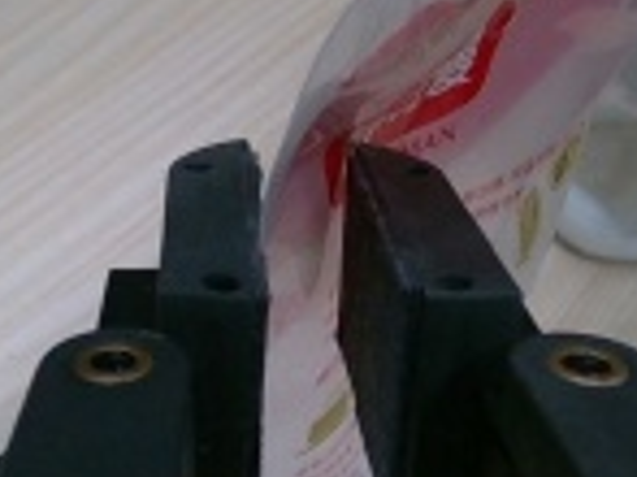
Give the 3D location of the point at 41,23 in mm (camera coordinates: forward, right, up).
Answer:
(354, -107, 83)

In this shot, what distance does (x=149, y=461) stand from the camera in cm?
6.4

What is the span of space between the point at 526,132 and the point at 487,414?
0.246 ft

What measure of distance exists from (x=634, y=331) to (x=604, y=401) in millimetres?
264

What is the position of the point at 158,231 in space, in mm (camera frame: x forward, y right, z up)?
(307, -53, 2)

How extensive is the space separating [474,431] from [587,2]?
7.6cm

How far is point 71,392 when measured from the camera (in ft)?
0.230

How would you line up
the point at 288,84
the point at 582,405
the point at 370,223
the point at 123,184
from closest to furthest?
the point at 582,405
the point at 370,223
the point at 123,184
the point at 288,84

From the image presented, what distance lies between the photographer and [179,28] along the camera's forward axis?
1.204 feet

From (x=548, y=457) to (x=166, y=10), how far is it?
330mm

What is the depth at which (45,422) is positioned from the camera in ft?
0.219

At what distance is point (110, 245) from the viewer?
30.0 cm

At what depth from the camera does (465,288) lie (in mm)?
84

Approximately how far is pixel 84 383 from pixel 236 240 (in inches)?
1.01

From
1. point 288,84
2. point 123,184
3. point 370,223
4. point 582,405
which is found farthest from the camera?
point 288,84

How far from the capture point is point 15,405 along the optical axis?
26.1 centimetres

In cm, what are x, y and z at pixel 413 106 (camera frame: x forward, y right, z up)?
(12.4, 1.2, 1.7)

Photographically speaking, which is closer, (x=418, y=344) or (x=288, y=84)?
(x=418, y=344)

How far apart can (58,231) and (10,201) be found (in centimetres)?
2.0

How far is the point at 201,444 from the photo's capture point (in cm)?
8.4

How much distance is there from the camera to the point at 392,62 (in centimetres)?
11.1

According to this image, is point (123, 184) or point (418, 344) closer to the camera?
point (418, 344)
